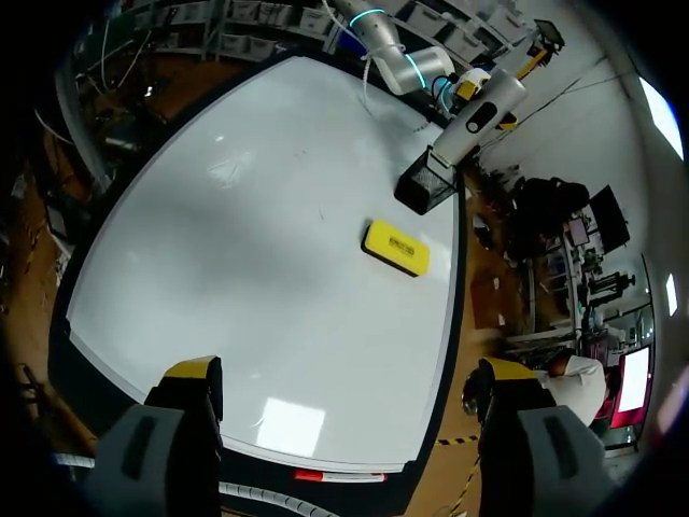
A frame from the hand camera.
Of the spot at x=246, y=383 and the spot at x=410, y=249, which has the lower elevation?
the spot at x=246, y=383
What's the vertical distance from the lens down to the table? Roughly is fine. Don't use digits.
twenty-eight centimetres
